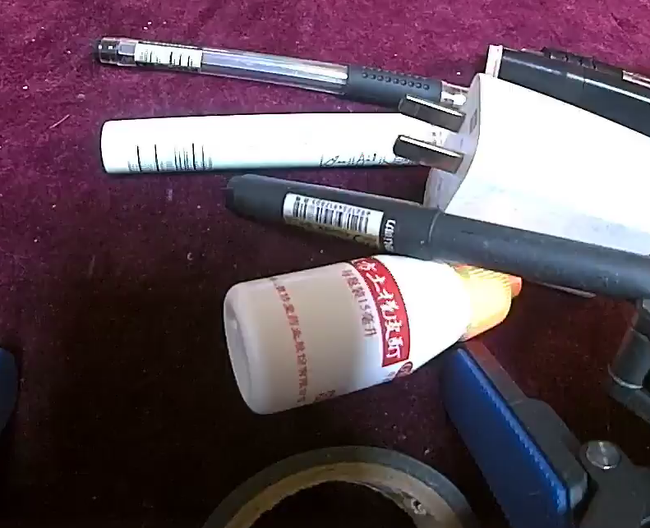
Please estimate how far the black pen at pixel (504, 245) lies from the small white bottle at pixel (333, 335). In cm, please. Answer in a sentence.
The Euclidean distance from the black pen at pixel (504, 245) to the small white bottle at pixel (333, 335) measures 4.0 cm.
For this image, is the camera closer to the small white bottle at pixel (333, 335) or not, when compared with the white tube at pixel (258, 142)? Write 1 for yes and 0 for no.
1
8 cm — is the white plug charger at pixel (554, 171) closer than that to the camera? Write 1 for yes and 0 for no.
0
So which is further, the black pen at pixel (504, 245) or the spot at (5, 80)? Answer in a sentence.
Of the black pen at pixel (504, 245) and the spot at (5, 80), the one farther from the camera is the spot at (5, 80).
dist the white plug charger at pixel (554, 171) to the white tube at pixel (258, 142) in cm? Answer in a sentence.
The 3D distance between the white plug charger at pixel (554, 171) and the white tube at pixel (258, 142) comes to 7.4 cm.
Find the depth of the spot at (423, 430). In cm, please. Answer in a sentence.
The z-distance from the camera to the spot at (423, 430) is 11.4 cm.
